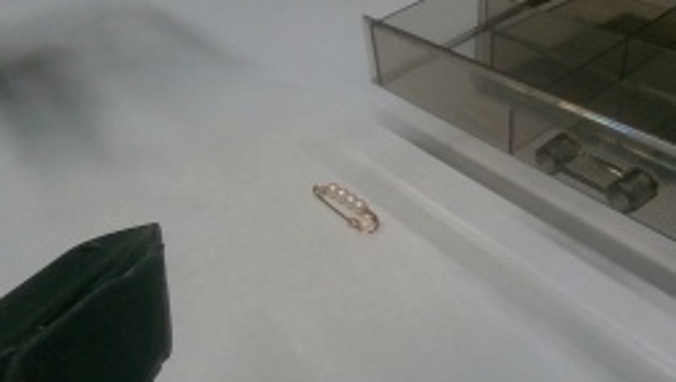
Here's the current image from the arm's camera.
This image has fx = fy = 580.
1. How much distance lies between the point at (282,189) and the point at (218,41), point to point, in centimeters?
17.7 centimetres.
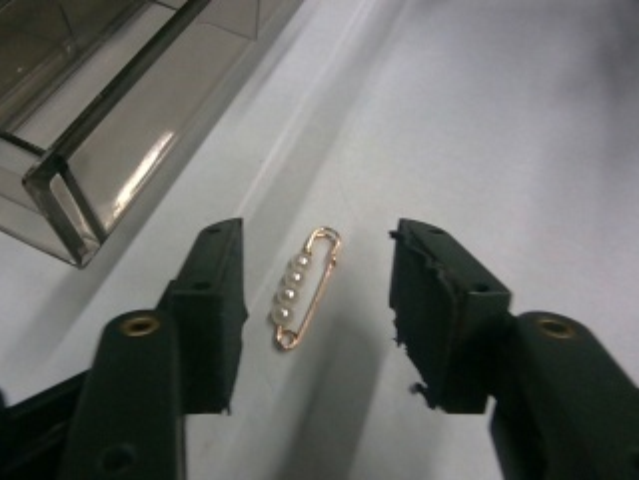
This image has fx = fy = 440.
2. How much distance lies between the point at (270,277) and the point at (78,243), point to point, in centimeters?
5.7 centimetres.
